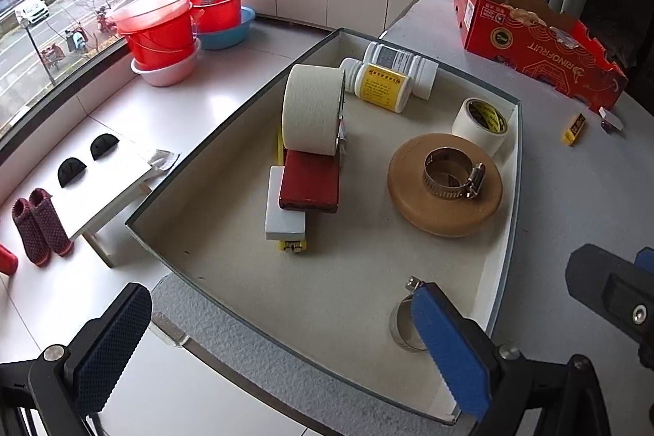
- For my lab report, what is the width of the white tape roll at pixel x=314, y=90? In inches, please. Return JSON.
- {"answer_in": 1.3}
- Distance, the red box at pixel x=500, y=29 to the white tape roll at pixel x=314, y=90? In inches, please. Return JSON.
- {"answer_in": 13.7}
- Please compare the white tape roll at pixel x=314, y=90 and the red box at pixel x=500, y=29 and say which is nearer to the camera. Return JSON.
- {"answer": "white tape roll"}
